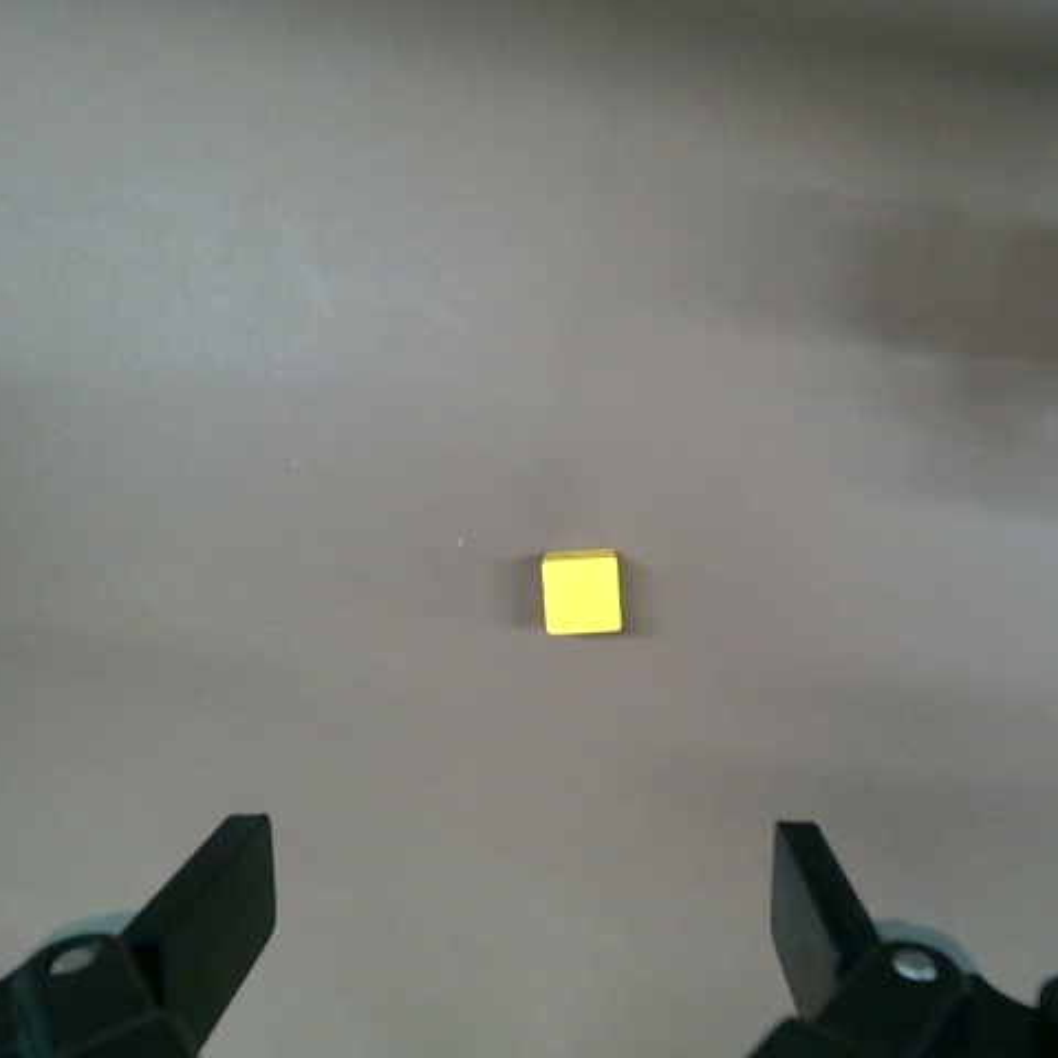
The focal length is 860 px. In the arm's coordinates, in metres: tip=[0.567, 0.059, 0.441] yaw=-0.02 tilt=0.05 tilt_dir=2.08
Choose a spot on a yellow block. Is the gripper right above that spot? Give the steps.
Yellow block: pixel (578, 578)
Where the gripper would land: (579, 576)
Gap right in the picture ≈ -0.001 m
Gap up in the picture ≈ -0.002 m
Picture right, in the arm's axes = (cos(yaw), sin(yaw)) = (cos(-0.02), sin(-0.02)) = (1.000, -0.020)
Picture up, in the arm's axes = (-sin(yaw), cos(yaw)) = (0.020, 1.000)
Move = gap right * picture right + gap up * picture up = -0.001 * (1.000, -0.020) + (-0.002) * (0.020, 1.000) = (-0.001, -0.002) m
Target = tip + move = (0.567, 0.059) + (-0.001, -0.002) = (0.566, 0.057) m
Length of the move = sqrt((-0.001)^2 + (-0.002)^2) = 0.002 m
Lined up (within 0.02 m)? 0.002 < 0.02, so yes
